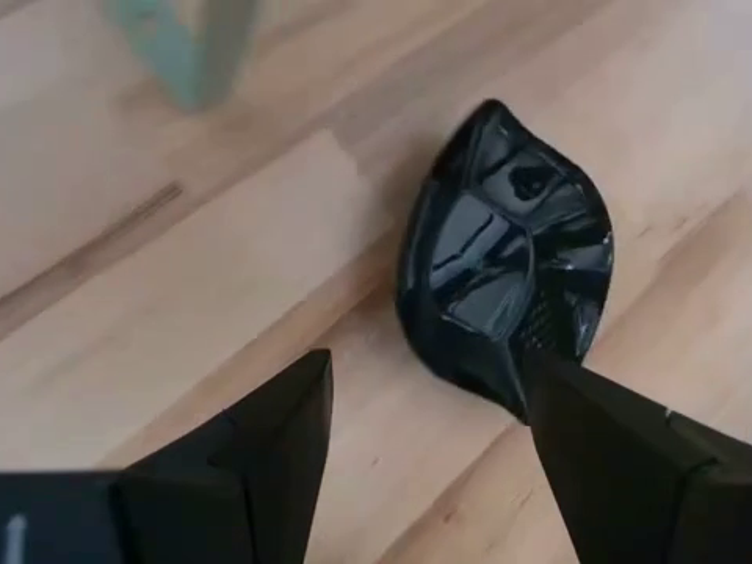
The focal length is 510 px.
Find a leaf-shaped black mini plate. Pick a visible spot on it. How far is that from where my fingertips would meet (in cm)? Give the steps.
Where the fingertips would meet: at (433, 376), depth ≈ 11.0 cm
Leaf-shaped black mini plate: at (508, 253), depth ≈ 16.9 cm
Ahead = object depth - fingertip depth = 16.9 - 11.0 = 5.9 cm
Right of the fingertips ≈ 3.1 cm
Down from the fingertips ≈ -3.1 cm
Distance = √(ahead² + right² + down²) = √(5.9² + 3.1² + (-3.1)²) = 7.4 cm
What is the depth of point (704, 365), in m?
0.244
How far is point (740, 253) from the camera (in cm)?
25.2
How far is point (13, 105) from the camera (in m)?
0.137
